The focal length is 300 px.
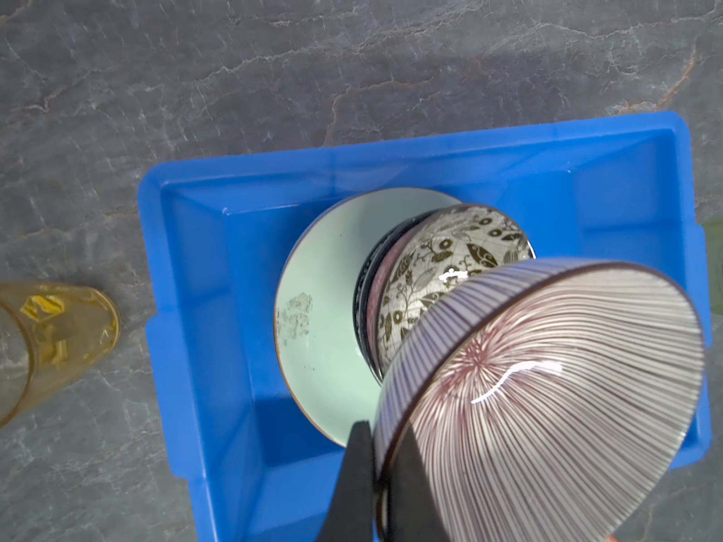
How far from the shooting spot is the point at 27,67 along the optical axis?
0.819ft

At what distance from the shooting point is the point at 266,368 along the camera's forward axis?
0.274m

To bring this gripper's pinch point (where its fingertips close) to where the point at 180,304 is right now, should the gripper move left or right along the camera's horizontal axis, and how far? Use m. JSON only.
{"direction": "left", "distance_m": 0.105}

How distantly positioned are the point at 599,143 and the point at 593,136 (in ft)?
0.088

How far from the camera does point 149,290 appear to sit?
268 millimetres

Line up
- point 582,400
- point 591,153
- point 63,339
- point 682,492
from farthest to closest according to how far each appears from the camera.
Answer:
point 682,492 > point 591,153 > point 63,339 > point 582,400

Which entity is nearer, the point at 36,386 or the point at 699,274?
the point at 36,386

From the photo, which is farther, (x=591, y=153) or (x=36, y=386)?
(x=591, y=153)

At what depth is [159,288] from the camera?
0.175 meters

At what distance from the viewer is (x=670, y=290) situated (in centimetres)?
8.7

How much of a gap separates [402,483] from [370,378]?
0.186 meters

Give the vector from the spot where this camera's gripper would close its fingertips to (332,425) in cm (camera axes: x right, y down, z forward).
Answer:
(-2.5, 6.1, 14.3)

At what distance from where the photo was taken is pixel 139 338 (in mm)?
269

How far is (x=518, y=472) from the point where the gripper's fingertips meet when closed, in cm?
7.0

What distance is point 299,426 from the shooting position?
279 millimetres

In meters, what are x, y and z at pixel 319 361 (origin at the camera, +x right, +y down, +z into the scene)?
(-0.033, 0.067, 0.245)

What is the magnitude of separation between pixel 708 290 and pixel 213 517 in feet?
1.198

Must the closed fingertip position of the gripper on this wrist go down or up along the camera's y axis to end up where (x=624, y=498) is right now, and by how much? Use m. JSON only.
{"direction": "down", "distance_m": 0.029}

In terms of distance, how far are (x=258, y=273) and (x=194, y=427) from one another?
121 mm

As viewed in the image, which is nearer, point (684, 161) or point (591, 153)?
point (684, 161)

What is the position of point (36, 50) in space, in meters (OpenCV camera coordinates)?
(-0.255, -0.162, 0.250)

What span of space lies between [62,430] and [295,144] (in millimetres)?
297

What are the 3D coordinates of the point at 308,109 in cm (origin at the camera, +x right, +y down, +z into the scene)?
(-4.6, -13.5, 27.3)

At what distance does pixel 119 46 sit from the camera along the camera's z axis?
25.5 centimetres

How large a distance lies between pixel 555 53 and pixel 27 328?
0.460m

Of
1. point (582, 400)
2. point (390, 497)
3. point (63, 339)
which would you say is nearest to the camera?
point (390, 497)

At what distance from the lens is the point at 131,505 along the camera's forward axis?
0.904 ft
